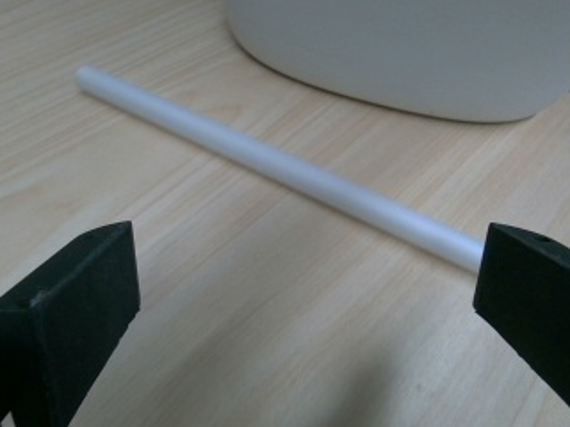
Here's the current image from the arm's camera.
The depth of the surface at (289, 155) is 15.5 cm.
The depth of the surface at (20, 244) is 13.2 cm.
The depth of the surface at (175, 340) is 12.2 cm.
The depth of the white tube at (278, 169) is 15.4 cm.
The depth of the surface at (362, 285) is 13.8 cm.
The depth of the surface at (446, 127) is 18.3 cm.
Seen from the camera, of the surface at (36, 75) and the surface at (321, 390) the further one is the surface at (36, 75).
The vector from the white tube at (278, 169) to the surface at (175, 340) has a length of 7.4 cm.
